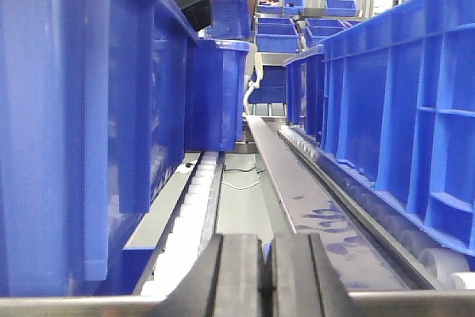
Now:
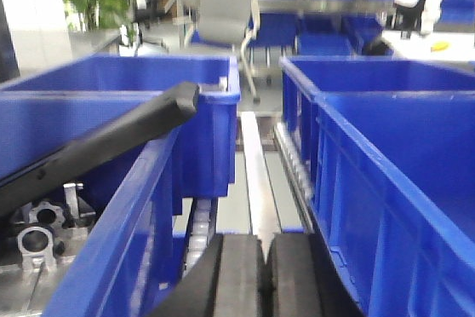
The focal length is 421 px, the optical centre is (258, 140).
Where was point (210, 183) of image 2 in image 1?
[218, 133]
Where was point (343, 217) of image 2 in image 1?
[350, 124]
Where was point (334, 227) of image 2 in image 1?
[342, 141]
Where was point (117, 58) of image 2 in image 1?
hidden
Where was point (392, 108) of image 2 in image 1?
hidden
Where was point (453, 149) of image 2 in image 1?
hidden
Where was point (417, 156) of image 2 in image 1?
hidden
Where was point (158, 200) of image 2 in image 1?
[172, 79]
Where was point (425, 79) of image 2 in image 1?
hidden
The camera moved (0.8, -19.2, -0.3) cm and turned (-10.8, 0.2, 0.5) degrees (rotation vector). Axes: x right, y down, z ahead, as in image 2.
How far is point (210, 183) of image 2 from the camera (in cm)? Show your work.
In image 1: (218, 133)
Lens distortion: small
With the camera's turn undone = (218, 133) rotated by (10.8, -0.2, -0.5) degrees = (215, 53)
Shift in y = 53 - 183 = -130 px
Pixels from centre = 53 - 140 = -87 px
Depth = (focal length * move down - pixels from centre * move ahead) / shift = (421 * (-19.2) - (-87) * (-0.3)) / (-130) = (-8083.2 - 26.1) / (-130) = -8109.3 / (-130) = 62.4 cm
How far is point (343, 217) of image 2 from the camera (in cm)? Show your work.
In image 1: (350, 124)
Lens distortion: small
With the camera's turn undone = (350, 124) rotated by (10.8, -0.2, -0.5) degrees = (350, 42)
Shift in y = 42 - 217 = -175 px
Pixels from centre = 42 - 140 = -98 px
Depth = (focal length * move down - pixels from centre * move ahead) / shift = (421 * (-19.2) - (-98) * (-0.3)) / (-175) = (-8083.2 - 29.4) / (-175) = -8112.6 / (-175) = 46.4 cm
